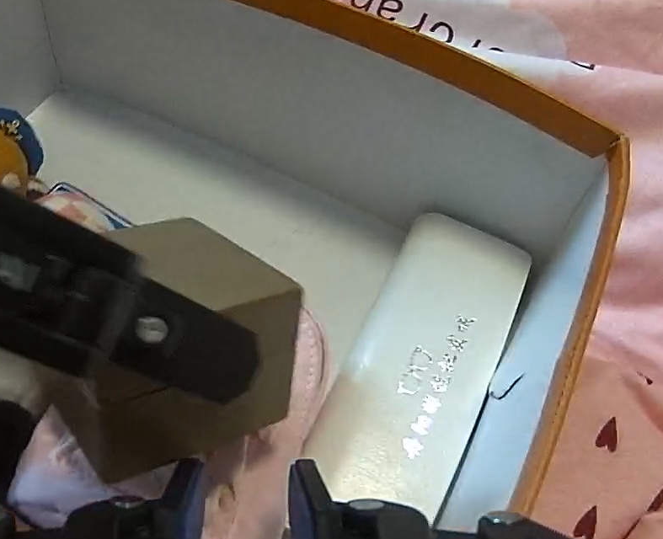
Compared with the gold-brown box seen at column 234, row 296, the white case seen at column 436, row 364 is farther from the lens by 10.3 centimeters.
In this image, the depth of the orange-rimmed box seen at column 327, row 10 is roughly 23.8 centimeters.
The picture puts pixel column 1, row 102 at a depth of 31.4 centimeters.
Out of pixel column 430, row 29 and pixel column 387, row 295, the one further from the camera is pixel column 430, row 29.
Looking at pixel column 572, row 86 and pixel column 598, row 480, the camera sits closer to pixel column 598, row 480.
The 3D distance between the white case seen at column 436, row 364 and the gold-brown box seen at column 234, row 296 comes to 12.7 centimeters.
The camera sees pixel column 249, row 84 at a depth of 29.1 centimeters.
